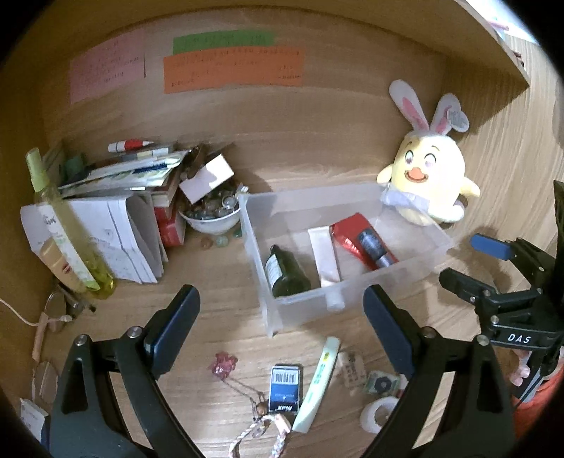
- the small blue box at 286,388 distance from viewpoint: 16.2 cm
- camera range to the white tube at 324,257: 28.5 cm
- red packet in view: yes
